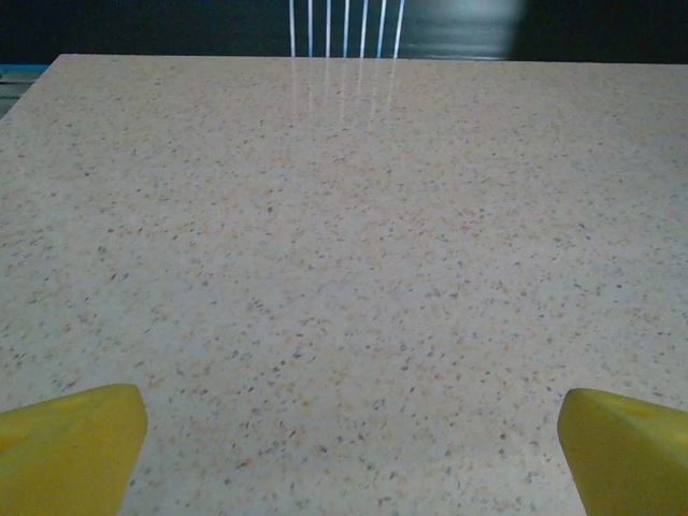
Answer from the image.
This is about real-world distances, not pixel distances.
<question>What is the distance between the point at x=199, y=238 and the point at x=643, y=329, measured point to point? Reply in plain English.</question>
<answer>The direct distance between the point at x=199, y=238 and the point at x=643, y=329 works out to 26 cm.</answer>
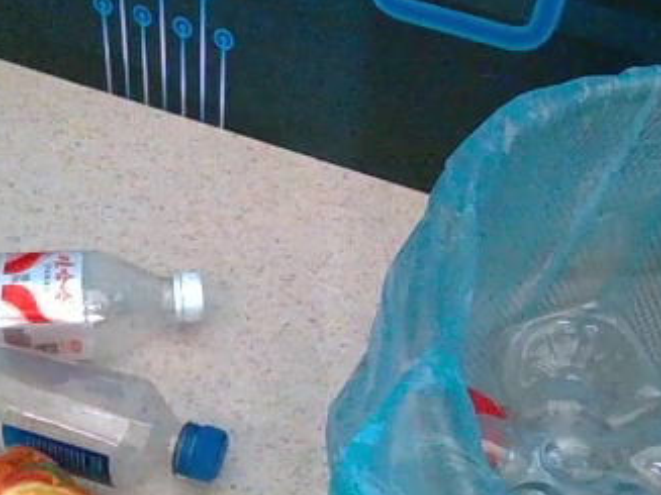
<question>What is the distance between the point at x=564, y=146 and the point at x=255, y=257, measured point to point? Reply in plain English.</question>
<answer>The direct distance between the point at x=564, y=146 and the point at x=255, y=257 works out to 35 cm.</answer>
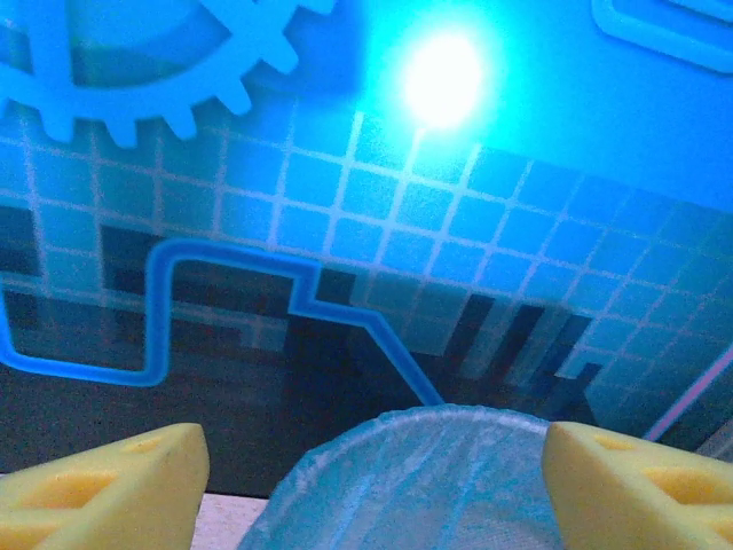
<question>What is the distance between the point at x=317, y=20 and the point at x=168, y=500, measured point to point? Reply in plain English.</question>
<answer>The direct distance between the point at x=317, y=20 and the point at x=168, y=500 works out to 24 cm.</answer>
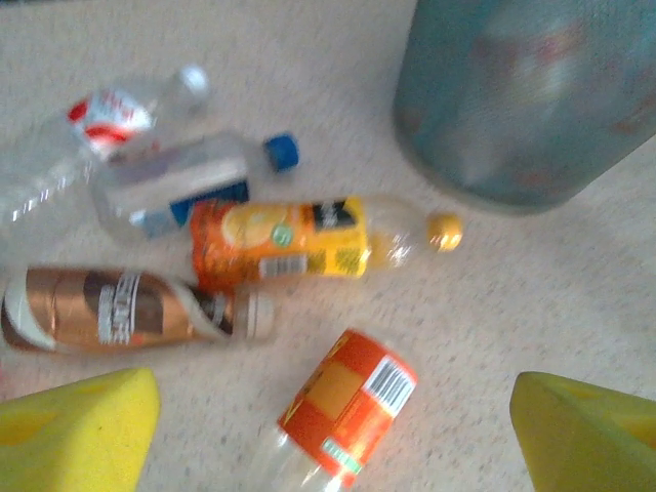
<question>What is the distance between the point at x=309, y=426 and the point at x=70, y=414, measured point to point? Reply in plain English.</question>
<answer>The direct distance between the point at x=309, y=426 and the point at x=70, y=414 works out to 17 cm.</answer>
